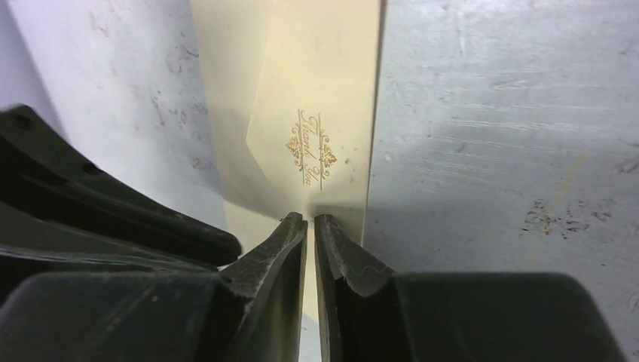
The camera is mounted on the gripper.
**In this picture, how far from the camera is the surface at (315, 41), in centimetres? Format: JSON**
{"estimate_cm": 11.8}

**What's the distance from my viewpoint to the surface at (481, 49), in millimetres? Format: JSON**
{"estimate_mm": 84}

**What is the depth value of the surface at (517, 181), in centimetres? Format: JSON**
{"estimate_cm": 9.0}

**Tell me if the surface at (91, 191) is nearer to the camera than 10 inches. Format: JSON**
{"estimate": true}

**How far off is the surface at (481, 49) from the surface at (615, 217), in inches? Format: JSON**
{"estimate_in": 2.1}

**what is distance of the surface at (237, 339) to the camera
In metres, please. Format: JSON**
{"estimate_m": 0.046}

